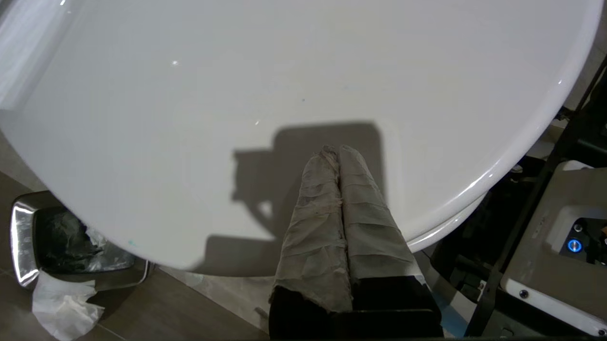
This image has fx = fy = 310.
The distance from the camera to pixel x=24, y=205 exceeds that to pixel x=507, y=295 by 5.5 inches.
The distance from the camera to pixel x=25, y=308 exceeds that to pixel x=595, y=125 by 4.0 inches.
The distance from the camera to pixel x=166, y=279 exceeds that to pixel x=64, y=238 by 8.2 inches.
The image puts pixel x=116, y=260 at a depth of 22.7 inches.
Pixel x=116, y=260 lies at a distance from pixel x=595, y=125 of about 30.9 inches.
The estimated distance from pixel x=24, y=205 to pixel x=25, y=308 is 6.9 inches.
